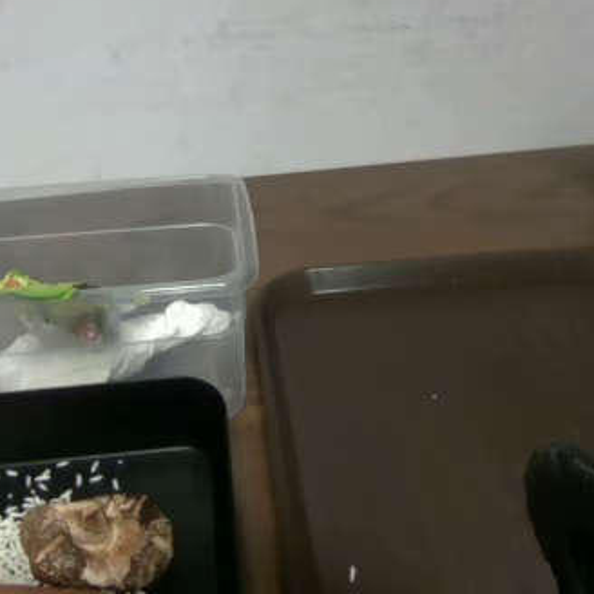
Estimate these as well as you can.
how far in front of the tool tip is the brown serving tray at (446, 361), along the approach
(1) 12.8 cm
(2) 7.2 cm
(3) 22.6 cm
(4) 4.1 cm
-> 3
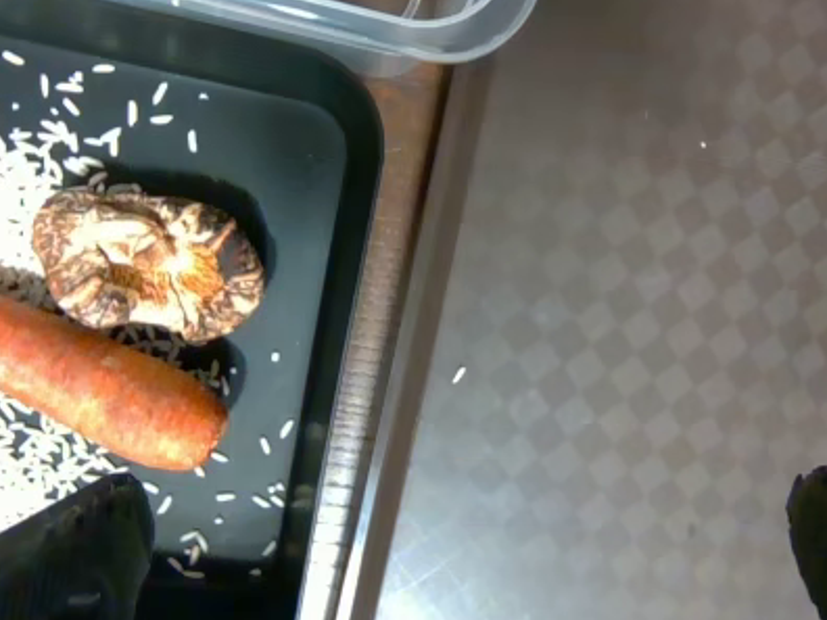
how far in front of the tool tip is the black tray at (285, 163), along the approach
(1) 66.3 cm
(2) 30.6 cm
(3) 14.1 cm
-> 3
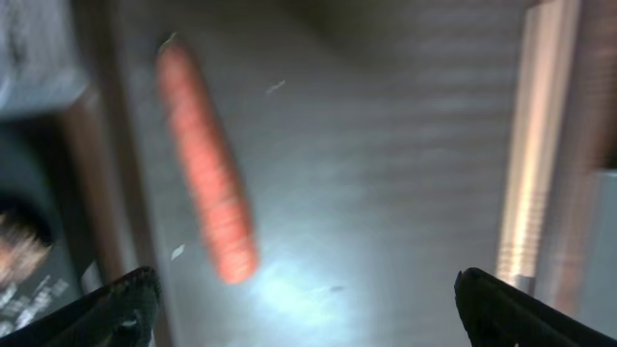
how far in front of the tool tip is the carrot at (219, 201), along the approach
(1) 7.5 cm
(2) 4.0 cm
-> 1
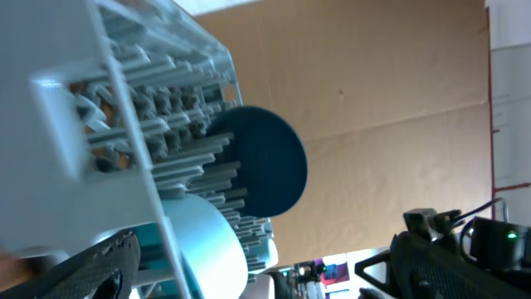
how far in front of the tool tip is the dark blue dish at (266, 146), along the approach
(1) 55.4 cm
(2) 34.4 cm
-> 2
